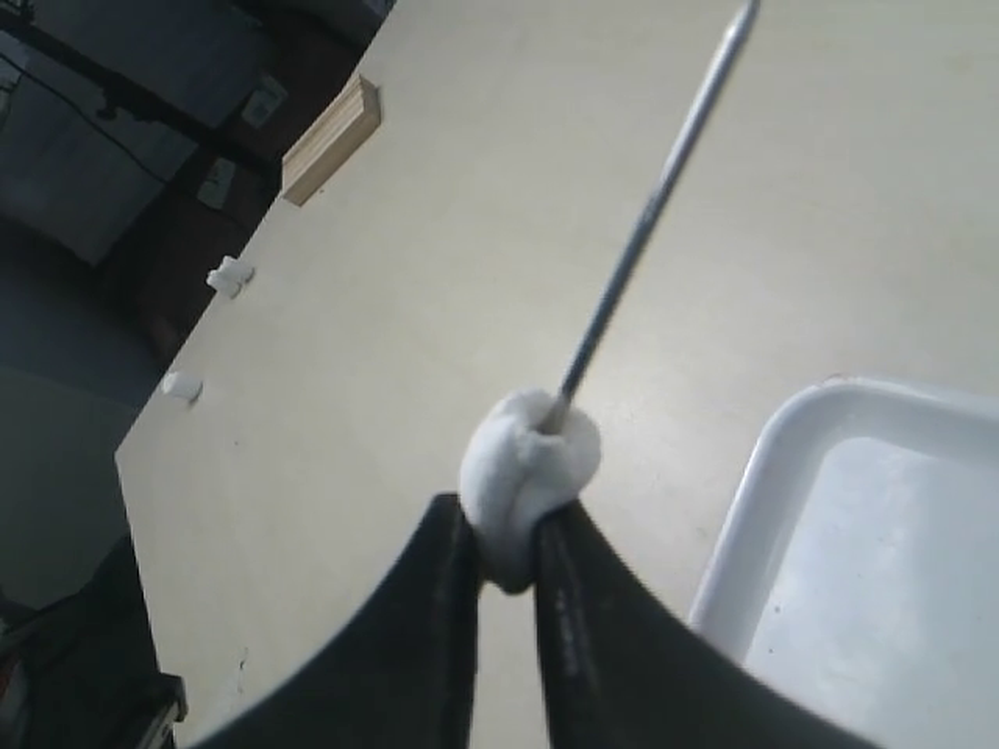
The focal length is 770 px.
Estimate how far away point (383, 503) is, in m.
0.408
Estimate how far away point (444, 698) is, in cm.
6.8
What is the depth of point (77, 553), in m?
1.355
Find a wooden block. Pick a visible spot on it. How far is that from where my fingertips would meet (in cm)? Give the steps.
Where the fingertips would meet: pixel (507, 558), depth ≈ 12.0 cm
Wooden block: pixel (331, 139), depth ≈ 61.7 cm
Forward = object depth − fingertip depth = 61.7 − 12.0 = 49.7 cm
Right of the fingertips ≈ -13.4 cm
Down from the fingertips ≈ -19.6 cm
Distance = √(forward² + right² + down²) = √(49.7² + (-13.4)² + (-19.6)²) = 55.1 cm
